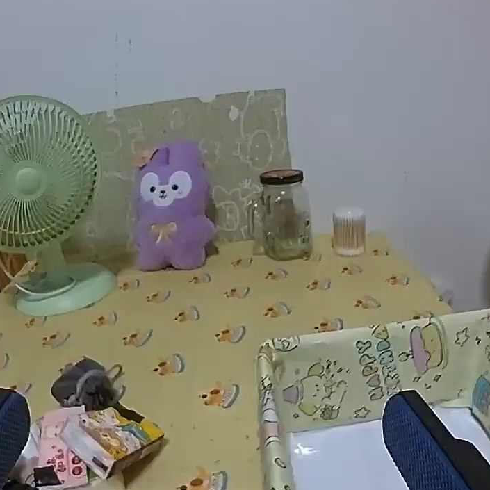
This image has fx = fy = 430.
From the camera, how far is the purple plush rabbit? 27.4 inches or so.
What distance separates the yellow patterned box from the camera? Maybe 11.4 inches.
Give me the longest visible dimension of the purple plush rabbit. About 8.7 inches, I think.
Give your best guess for how wide the purple plush rabbit is. It's about 4.7 inches across.
